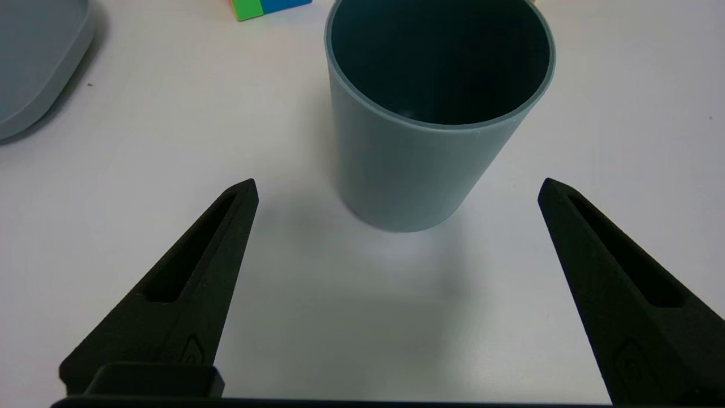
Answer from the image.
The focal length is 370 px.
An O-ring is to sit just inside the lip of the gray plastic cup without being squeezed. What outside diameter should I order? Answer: roughly 6.3 centimeters
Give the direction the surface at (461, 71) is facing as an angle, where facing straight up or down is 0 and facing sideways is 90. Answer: roughly 89°
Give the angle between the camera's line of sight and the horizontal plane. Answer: roughly 66°
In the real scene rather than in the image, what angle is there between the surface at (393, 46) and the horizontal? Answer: roughly 87°
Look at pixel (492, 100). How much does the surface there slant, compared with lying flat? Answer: roughly 89°
